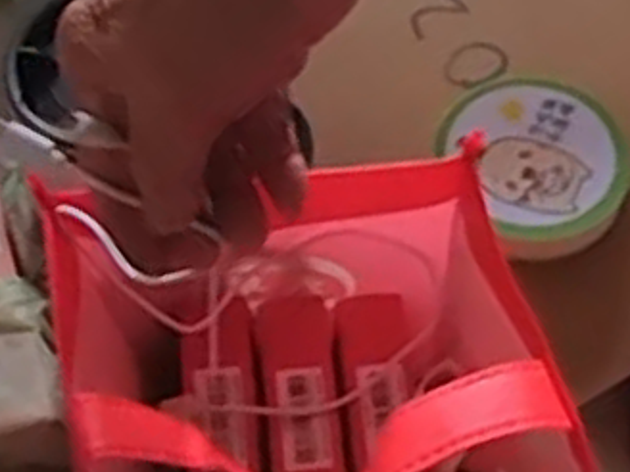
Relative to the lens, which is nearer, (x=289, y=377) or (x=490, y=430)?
(x=490, y=430)

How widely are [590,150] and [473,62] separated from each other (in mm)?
100

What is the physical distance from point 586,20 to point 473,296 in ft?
0.85

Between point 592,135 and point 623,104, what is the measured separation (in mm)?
60

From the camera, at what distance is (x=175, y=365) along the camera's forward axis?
535 millimetres

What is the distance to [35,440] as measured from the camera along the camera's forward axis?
0.48 metres

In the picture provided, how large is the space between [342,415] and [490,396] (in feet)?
0.50

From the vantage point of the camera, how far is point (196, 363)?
1.773 ft

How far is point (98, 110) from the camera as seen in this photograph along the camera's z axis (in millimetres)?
339

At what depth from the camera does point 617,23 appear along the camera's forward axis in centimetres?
70.1

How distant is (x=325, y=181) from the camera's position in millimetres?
440

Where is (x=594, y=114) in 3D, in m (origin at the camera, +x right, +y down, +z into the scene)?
(0.143, -0.063, 0.644)

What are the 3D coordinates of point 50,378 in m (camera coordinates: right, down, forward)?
(-0.106, 0.058, 0.494)

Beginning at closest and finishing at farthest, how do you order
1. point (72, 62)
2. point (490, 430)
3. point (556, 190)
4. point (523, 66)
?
point (72, 62)
point (490, 430)
point (556, 190)
point (523, 66)

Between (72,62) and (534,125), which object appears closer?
(72,62)

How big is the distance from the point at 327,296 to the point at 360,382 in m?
0.05

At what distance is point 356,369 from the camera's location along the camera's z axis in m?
0.54

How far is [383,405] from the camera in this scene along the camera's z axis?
1.753ft

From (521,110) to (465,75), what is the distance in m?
0.06

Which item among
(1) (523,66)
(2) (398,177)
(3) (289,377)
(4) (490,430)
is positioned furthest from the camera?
(1) (523,66)

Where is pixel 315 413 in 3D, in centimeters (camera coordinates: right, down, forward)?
(0.0, 7.6, 53.6)

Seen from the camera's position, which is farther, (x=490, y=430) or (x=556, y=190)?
(x=556, y=190)

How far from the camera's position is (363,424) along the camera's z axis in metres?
0.53
